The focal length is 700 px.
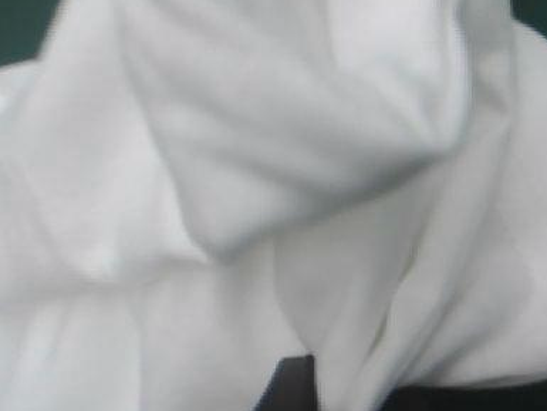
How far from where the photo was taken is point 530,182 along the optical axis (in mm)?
121

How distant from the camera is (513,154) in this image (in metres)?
0.12

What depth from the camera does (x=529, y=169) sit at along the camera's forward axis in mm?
121

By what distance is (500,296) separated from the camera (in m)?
0.12

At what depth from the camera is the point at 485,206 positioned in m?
0.12

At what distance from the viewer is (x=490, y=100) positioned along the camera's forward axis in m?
0.12

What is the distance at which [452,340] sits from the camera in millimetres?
119

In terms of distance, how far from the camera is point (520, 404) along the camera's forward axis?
0.13m

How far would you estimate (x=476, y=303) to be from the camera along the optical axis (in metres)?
0.12
